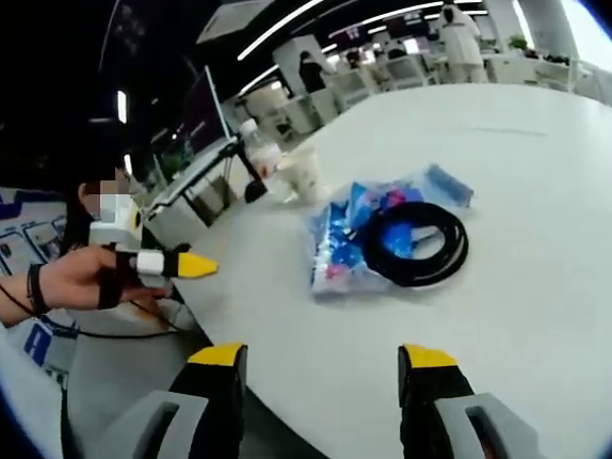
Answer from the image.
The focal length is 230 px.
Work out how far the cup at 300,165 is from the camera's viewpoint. approximately 34.1 cm
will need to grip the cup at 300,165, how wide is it approximately 6.4 cm
